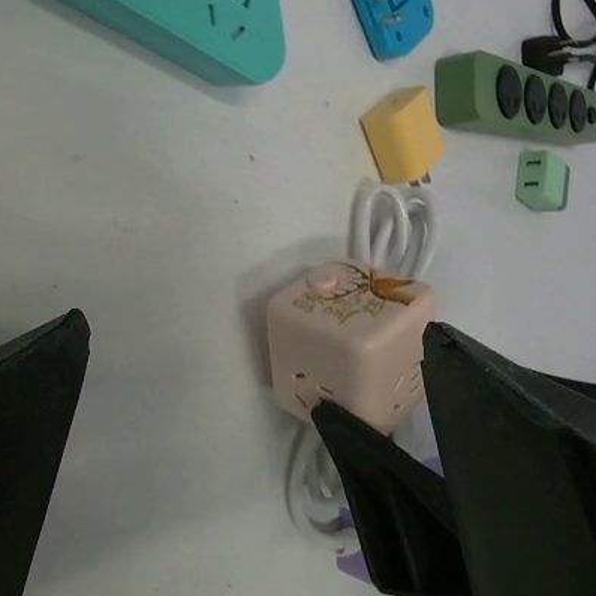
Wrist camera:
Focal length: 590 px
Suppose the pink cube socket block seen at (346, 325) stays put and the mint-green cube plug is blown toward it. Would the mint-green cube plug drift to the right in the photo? no
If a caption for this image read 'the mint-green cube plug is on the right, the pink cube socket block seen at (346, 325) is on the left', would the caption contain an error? no
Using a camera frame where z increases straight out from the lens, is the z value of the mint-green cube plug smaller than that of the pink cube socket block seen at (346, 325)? no
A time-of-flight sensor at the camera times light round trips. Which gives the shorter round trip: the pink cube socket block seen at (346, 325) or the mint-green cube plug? the pink cube socket block
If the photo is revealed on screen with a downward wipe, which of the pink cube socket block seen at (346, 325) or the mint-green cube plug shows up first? the mint-green cube plug
